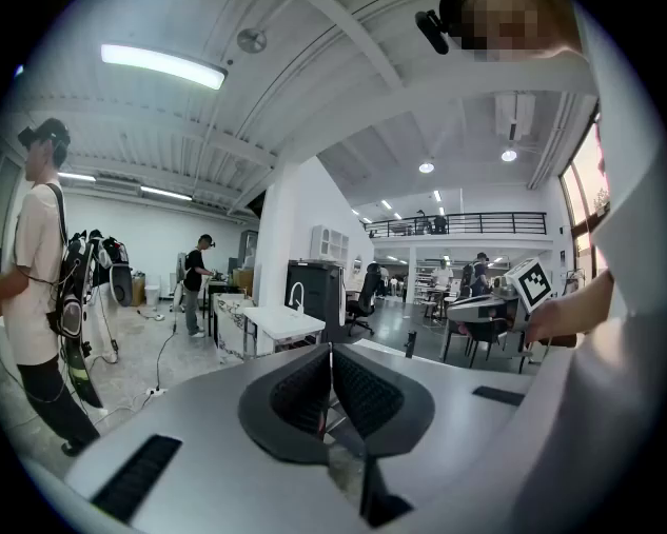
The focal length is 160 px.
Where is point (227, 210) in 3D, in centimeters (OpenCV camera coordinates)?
(-314.6, -169.6, 406.2)

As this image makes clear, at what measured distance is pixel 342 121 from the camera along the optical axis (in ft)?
3.973

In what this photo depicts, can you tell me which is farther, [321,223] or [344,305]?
[321,223]

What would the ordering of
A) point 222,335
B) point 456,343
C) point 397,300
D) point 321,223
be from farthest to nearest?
point 397,300
point 321,223
point 456,343
point 222,335

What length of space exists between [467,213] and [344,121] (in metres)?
6.872

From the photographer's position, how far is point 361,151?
500.6 cm

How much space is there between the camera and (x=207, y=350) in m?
1.692

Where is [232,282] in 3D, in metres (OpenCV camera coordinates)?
(-1.831, 0.288, 2.599)

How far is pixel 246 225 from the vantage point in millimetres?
4652

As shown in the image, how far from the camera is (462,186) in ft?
16.706

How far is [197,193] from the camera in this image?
312.5 cm

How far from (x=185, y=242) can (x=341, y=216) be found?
4.309m

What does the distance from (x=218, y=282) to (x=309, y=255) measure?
1795 mm

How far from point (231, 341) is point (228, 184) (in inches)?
126.50

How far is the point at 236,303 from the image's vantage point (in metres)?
1.667

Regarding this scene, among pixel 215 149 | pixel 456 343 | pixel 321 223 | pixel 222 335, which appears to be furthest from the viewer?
pixel 321 223

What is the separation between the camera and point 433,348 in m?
2.004

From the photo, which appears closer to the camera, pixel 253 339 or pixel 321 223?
pixel 253 339

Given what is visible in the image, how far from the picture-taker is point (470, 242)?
4939 millimetres

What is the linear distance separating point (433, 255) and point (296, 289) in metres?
6.256

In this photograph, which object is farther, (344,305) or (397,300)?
(397,300)

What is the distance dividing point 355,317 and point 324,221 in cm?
223.0

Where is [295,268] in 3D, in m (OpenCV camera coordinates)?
(-0.449, 0.013, 1.860)
